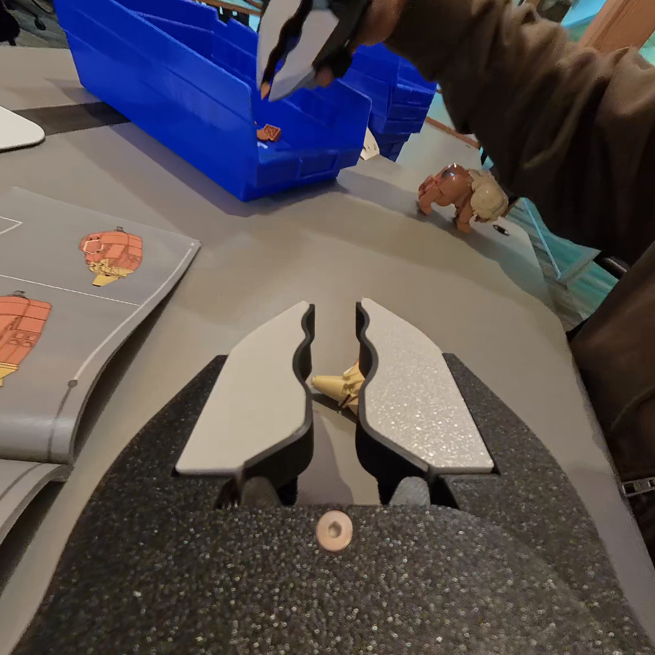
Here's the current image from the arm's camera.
range to the surface at (342,24) (centimeters)	27.1
depth reading for the surface at (37,103) (centimeters)	31.2
nearer to lens (the surface at (183,247) / the surface at (36,68))	surface at (183,247)
